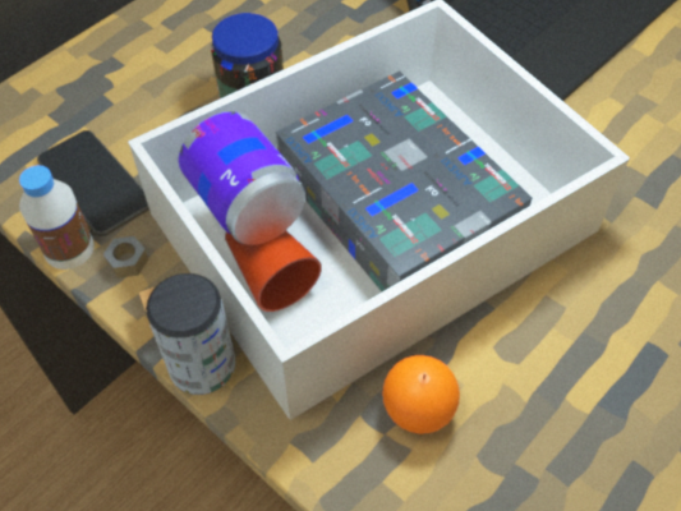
The camera sees the cup @ [271, 261] at a depth of 30.7 inches.
The range from the camera to the point at [332, 196] is 33.0 inches.
Looking at the point at [161, 397] and the nut @ [122, 249], the camera sits closer to the nut @ [122, 249].
The scene depth at the bottle @ [54, 219] is 31.4 inches.
Along the camera's viewing axis, the point at [256, 247] is 31.3 inches out.
The range from the camera to the point at [397, 403] is 28.4 inches.
The distance from the camera to the point at [54, 173] is 36.8 inches.
